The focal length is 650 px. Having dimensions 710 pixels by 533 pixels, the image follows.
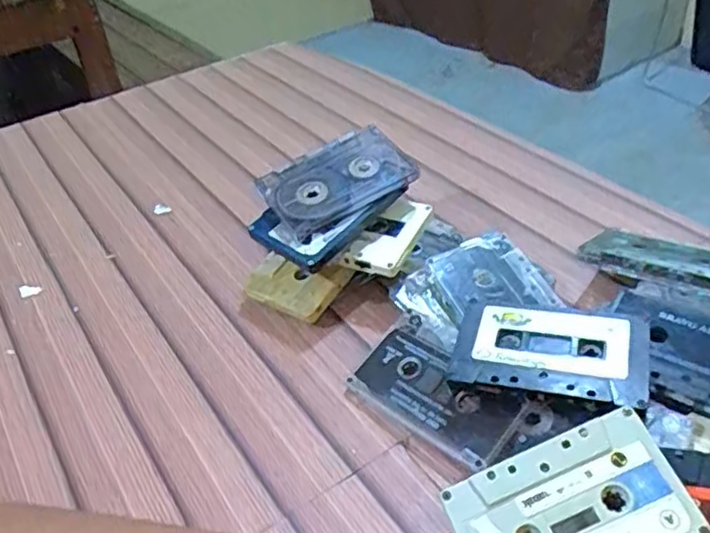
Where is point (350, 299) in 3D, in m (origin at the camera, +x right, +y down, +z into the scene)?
(-0.003, 0.022, 0.446)

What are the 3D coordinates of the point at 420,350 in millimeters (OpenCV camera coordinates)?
(39, 49, 383)

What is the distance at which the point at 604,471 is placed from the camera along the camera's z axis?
29.5 cm

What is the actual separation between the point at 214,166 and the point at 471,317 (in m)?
0.604

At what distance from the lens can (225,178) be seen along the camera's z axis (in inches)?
36.51

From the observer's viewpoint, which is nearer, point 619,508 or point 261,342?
point 619,508

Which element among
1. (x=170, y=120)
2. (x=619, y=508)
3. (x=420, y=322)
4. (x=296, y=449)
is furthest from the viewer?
(x=170, y=120)

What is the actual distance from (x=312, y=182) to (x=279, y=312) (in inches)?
3.63

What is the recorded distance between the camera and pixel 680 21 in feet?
7.901

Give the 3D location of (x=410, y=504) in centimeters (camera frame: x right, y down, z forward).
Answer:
(2.9, 12.2, 33.4)

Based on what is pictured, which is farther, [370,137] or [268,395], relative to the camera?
[370,137]

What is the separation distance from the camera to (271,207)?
1.478ft

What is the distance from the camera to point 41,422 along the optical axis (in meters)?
0.392

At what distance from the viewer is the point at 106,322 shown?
17.99 inches

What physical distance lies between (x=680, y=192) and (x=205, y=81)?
1597mm

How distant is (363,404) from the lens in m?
0.380

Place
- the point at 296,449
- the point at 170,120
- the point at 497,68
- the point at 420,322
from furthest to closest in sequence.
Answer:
the point at 497,68 → the point at 170,120 → the point at 420,322 → the point at 296,449

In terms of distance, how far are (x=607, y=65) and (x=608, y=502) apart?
7.614 ft

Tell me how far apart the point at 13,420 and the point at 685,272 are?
41.6 centimetres

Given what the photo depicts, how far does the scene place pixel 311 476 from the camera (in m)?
0.346

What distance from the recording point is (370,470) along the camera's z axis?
1.139 ft

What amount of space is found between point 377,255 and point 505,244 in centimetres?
8.9

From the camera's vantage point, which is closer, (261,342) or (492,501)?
(492,501)
